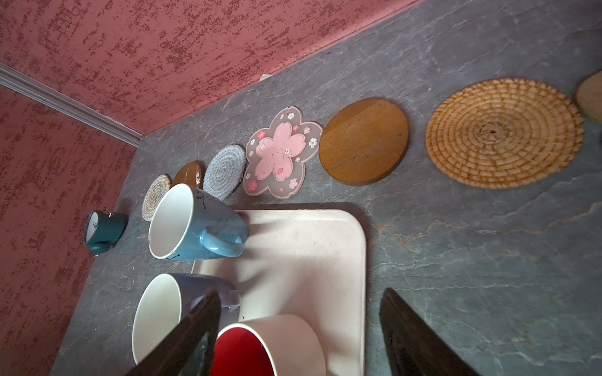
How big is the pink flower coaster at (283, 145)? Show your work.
Actual size ≈ 14.1 cm
Opposite edges: (260, 194), (299, 111)
Apparent size = √((299 - 260)² + (194 - 111)²) = 92 px
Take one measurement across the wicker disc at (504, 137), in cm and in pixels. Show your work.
Actual size ≈ 10.5 cm
Opposite edges: (499, 79), (509, 188)
Apparent size = √((509 - 499)² + (188 - 79)²) = 109 px
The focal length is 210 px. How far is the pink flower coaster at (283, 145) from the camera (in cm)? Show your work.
Depth = focal length × actual size / apparent size = 210 × 14.1 / 92 = 32.2 cm
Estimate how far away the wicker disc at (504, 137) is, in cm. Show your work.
Depth = focal length × actual size / apparent size = 210 × 10.5 / 109 = 20.2 cm
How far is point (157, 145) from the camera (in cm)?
61.8
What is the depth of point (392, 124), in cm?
24.6
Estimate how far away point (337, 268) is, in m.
0.232
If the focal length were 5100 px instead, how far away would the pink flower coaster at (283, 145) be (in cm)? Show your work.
Depth = focal length × actual size / apparent size = 5100 × 14.1 / 92 = 781.6 cm
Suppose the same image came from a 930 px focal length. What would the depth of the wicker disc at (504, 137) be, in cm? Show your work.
Depth = focal length × actual size / apparent size = 930 × 10.5 / 109 = 89.6 cm
